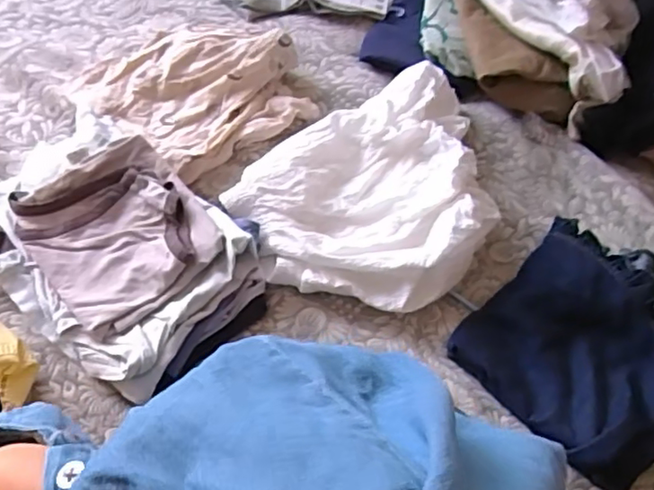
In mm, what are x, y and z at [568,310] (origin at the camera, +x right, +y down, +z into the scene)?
(233, 64, 593)

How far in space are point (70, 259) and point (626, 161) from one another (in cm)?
61.5

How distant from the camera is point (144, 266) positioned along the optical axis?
1.880 feet

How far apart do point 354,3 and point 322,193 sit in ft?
1.169

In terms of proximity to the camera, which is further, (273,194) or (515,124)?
(515,124)

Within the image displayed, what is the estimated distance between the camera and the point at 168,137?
2.230ft

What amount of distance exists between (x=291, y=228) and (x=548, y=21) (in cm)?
38.3

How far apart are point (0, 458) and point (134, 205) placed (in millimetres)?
370

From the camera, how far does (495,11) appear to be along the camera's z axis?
2.504 ft

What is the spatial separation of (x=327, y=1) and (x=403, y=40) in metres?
0.131

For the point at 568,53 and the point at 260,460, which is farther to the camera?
the point at 568,53

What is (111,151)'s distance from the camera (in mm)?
626

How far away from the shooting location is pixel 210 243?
1.893ft

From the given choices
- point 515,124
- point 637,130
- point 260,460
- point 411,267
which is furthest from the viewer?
point 515,124

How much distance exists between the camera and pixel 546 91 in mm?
709

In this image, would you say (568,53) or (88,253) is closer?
(88,253)

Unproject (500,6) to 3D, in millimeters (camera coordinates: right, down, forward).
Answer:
(213, -292, 752)

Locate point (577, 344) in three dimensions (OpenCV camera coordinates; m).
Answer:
(0.239, 0.095, 0.585)

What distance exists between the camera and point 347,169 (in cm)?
66.7

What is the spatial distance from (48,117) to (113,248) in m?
0.256

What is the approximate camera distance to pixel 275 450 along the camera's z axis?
20.3 centimetres

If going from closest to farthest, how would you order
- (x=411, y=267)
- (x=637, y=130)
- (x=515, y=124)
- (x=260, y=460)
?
(x=260, y=460) < (x=411, y=267) < (x=637, y=130) < (x=515, y=124)

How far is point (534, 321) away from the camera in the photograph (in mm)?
587
